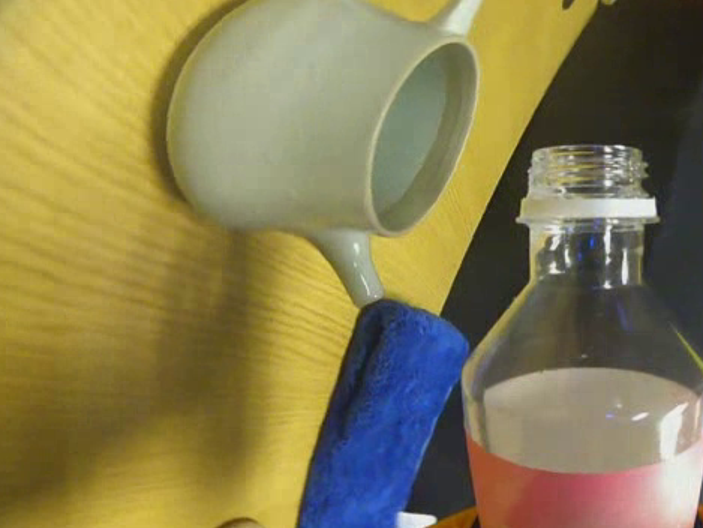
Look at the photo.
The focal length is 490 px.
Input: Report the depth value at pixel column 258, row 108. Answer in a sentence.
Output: Measured from the camera, pixel column 258, row 108 is 0.108 metres away.
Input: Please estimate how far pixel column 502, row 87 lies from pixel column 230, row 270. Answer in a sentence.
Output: The direct distance between pixel column 502, row 87 and pixel column 230, row 270 works out to 0.301 metres.
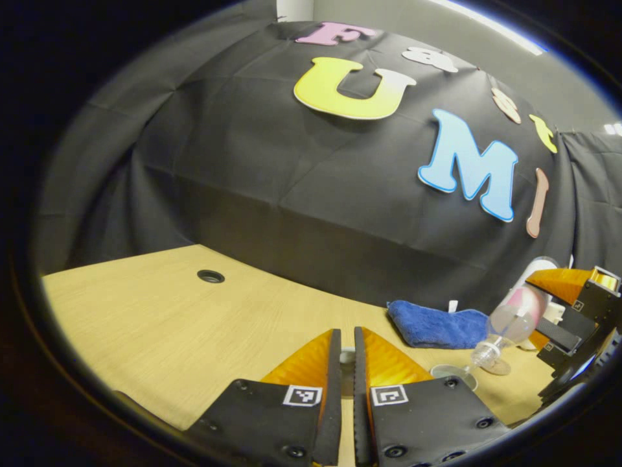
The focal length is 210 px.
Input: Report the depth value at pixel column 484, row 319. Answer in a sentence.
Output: Measured from the camera, pixel column 484, row 319 is 0.408 metres away.
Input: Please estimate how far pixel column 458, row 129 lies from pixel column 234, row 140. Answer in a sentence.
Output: The direct distance between pixel column 458, row 129 and pixel column 234, row 140 works out to 0.679 metres.
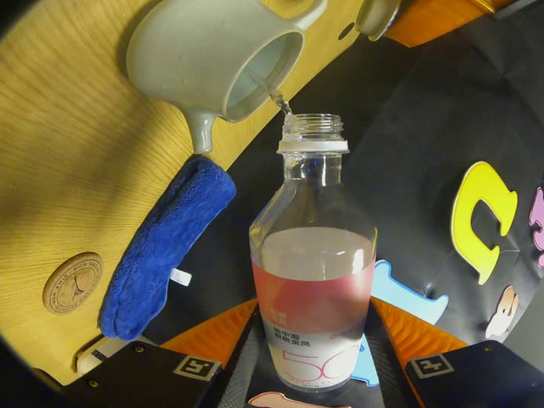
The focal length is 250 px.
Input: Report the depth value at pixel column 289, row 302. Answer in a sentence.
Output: Measured from the camera, pixel column 289, row 302 is 0.092 metres away.
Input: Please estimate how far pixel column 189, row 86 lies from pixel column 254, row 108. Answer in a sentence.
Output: The direct distance between pixel column 189, row 86 and pixel column 254, row 108 works out to 0.046 metres.
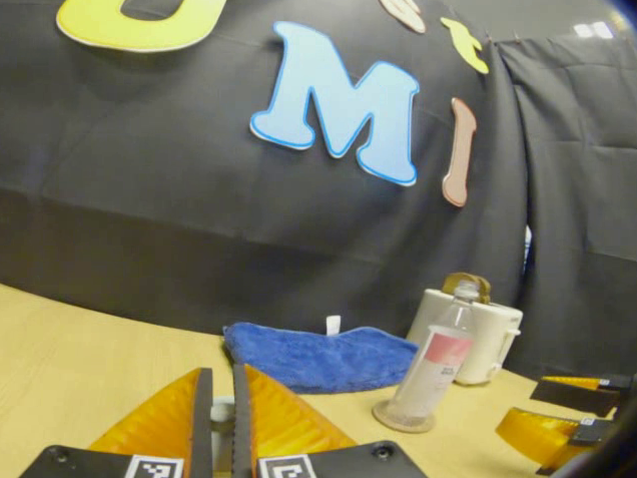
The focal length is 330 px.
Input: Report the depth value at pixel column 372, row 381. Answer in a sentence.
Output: Measured from the camera, pixel column 372, row 381 is 0.449 metres away.
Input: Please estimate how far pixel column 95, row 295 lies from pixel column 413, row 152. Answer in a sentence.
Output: The direct distance between pixel column 95, row 295 and pixel column 413, row 152 works out to 0.721 metres.
